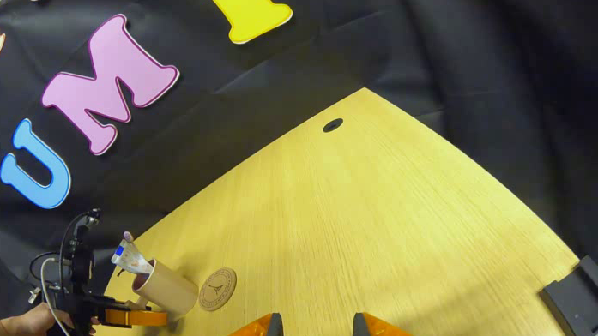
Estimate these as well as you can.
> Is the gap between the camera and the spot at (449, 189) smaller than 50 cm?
Yes.
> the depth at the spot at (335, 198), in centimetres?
~39 cm.
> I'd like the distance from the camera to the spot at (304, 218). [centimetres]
~41 cm.
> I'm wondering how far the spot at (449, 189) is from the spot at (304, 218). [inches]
~9 in.
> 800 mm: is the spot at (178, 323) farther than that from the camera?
No.
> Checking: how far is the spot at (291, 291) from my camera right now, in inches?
~12 in.
